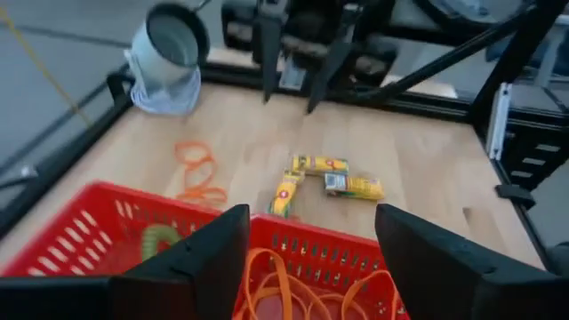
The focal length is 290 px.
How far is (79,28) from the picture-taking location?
108.38 inches

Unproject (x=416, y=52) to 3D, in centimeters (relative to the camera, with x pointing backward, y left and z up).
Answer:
(-92.9, -42.2, 35.7)

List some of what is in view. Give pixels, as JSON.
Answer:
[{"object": "green ring", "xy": [160, 237]}]

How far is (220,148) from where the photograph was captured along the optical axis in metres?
0.51

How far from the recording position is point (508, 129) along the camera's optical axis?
623mm

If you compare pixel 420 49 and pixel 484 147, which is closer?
pixel 484 147

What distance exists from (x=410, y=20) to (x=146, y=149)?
862 millimetres

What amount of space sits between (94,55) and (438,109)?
2764 mm

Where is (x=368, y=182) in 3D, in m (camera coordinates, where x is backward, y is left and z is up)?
(-0.457, -0.130, -0.032)

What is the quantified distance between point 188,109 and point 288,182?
0.901 feet

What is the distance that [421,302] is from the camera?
78 mm

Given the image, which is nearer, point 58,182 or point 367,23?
point 58,182

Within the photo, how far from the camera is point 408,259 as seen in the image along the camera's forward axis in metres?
0.08

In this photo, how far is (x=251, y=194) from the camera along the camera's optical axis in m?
0.45

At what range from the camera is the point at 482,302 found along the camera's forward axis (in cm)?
5.7

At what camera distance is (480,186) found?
1.644 feet

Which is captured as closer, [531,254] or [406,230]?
[406,230]

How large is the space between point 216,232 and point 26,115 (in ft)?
7.97
